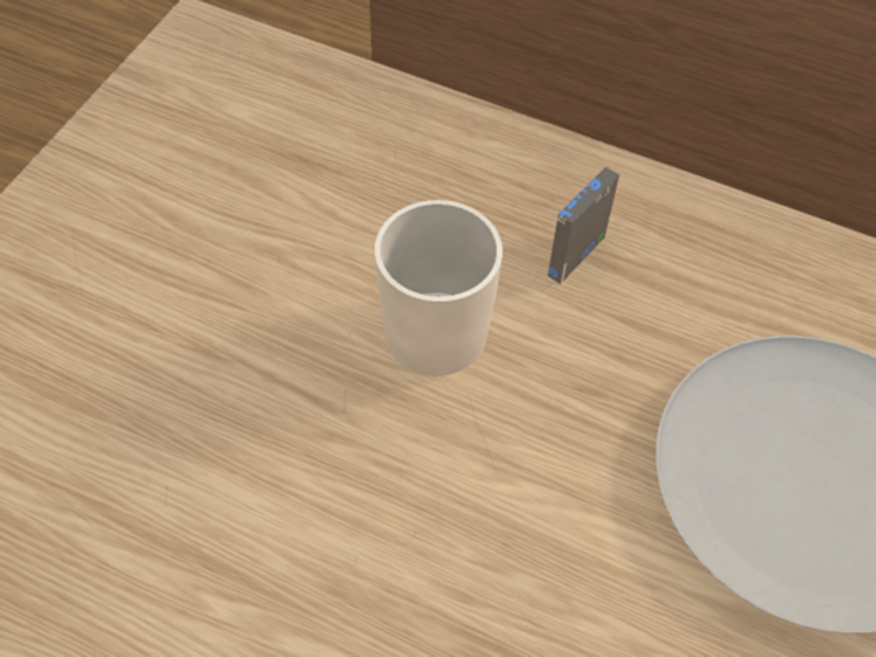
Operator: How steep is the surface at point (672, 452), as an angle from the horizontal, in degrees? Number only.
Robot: 24
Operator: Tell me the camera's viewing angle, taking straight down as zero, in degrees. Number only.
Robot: 34
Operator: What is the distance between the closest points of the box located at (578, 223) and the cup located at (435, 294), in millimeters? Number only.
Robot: 49
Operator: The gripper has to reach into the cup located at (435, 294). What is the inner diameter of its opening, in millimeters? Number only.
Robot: 65
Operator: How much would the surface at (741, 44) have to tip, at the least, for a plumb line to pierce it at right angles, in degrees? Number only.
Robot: 90
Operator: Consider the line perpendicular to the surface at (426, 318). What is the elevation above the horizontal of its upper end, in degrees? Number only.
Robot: 2
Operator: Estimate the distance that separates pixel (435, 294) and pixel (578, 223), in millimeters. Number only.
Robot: 100
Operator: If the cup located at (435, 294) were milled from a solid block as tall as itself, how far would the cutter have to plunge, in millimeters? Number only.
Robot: 81
